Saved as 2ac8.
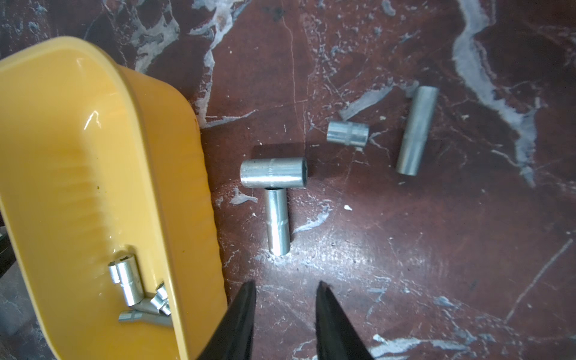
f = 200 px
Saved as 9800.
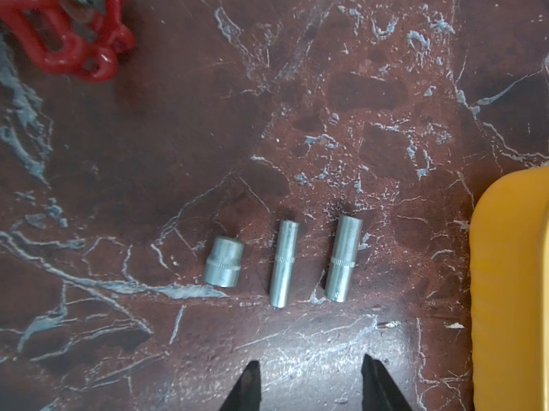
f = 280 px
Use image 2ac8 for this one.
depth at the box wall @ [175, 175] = 13 centimeters
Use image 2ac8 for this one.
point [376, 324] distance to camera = 16 centimeters
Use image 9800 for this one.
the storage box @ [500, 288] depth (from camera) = 15 centimeters
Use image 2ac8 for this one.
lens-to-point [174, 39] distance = 16 centimeters
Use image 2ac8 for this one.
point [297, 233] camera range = 16 centimeters
